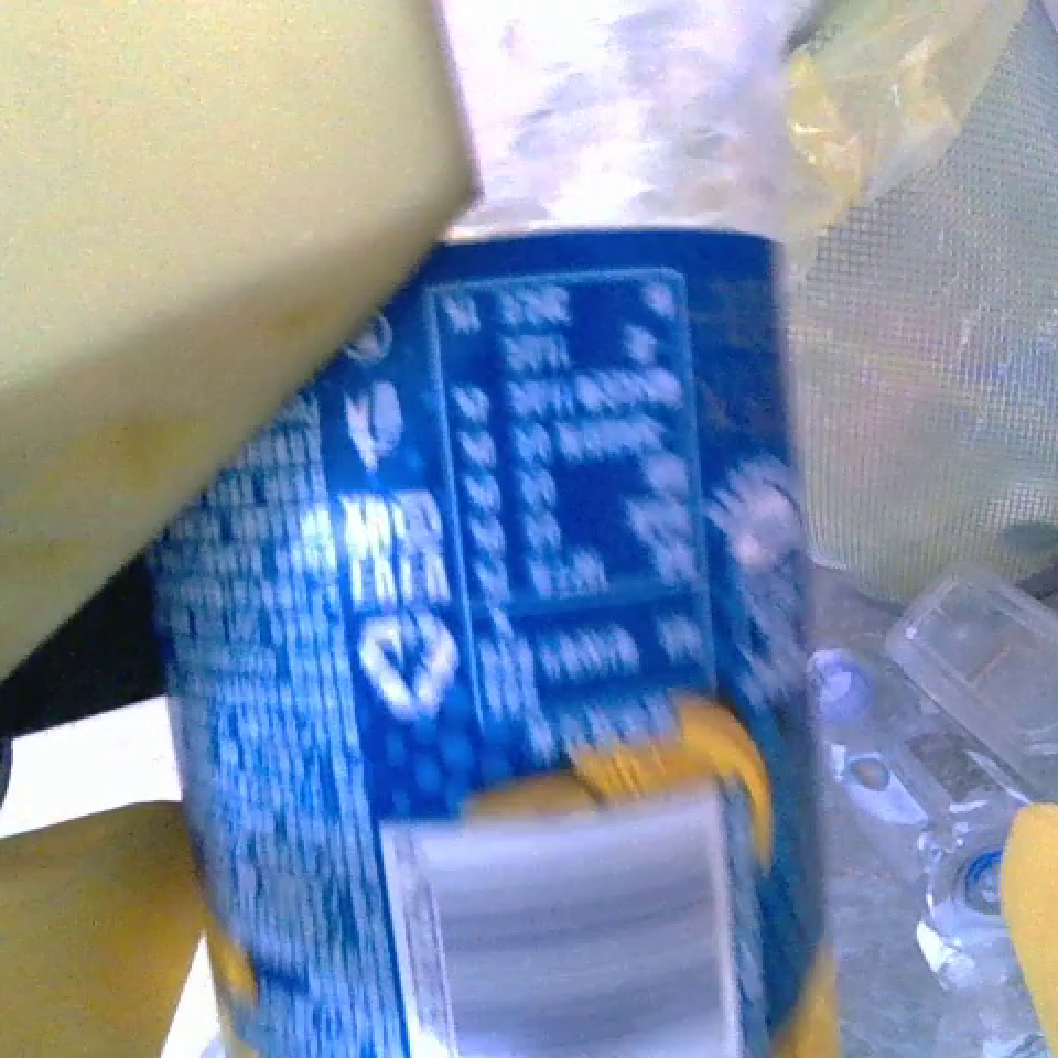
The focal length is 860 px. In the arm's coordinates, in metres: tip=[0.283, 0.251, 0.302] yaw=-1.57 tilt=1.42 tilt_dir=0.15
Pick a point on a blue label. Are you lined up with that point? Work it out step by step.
Blue label: pixel (514, 527)
Where the gripper would land if lowered vertically: (607, 845)
Error right in the picture ~ 0.031 m, after correcting for the viewing angle (in raw pixels, the point is left of the landing spot)
Error up in the picture ~ -0.008 m, after correcting for the viewing angle (in raw pixels, the point is above the landing spot)
Picture right, in the arm's axes = (cos(yaw), sin(yaw)) = (cos(-1.57), sin(-1.57)) = (0.001, -1.000)
Picture up, in the arm's axes = (-sin(yaw), cos(yaw)) = (1.000, 0.001)
Move = error right * picture right + error up * picture up = 0.031 * (0.001, -1.000) + (-0.008) * (1.000, 0.001) = (-0.008, -0.031) m
Goal = tip + move = (0.283, 0.251) + (-0.008, -0.031) = (0.275, 0.220) m
Distance to move = sqrt((-0.008)**2 + (-0.031)**2) = 0.032 m
Lined up (within 0.02 m)? 0.032 >= 0.02, so no
